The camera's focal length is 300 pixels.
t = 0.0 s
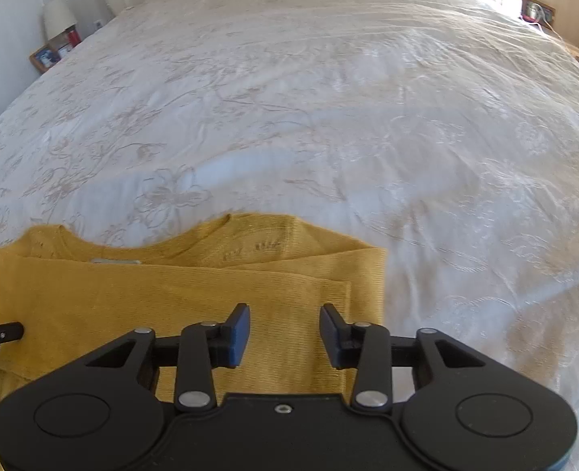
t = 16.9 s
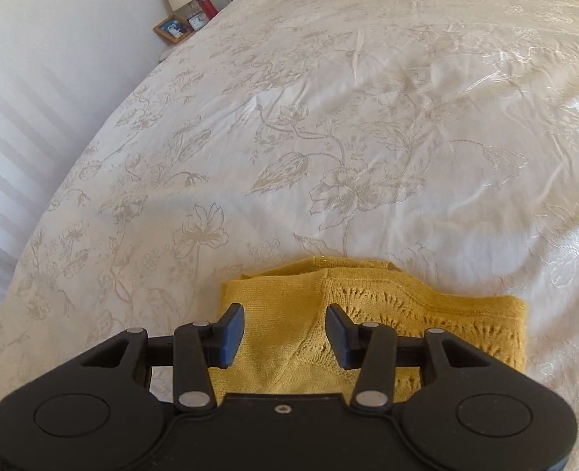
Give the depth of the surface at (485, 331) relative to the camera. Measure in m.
0.130
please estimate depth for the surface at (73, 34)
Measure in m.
0.937
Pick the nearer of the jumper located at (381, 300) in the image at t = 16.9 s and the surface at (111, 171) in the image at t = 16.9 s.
jumper located at (381, 300) in the image at t = 16.9 s
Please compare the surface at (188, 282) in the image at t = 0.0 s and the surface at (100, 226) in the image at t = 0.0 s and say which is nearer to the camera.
surface at (188, 282) in the image at t = 0.0 s
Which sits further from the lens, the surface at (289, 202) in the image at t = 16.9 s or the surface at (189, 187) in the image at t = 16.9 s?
surface at (189, 187) in the image at t = 16.9 s
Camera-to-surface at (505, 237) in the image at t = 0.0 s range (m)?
0.198
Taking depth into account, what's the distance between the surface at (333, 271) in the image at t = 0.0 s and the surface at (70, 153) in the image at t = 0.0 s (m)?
0.426
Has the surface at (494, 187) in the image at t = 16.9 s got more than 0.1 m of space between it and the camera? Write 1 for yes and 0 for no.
1
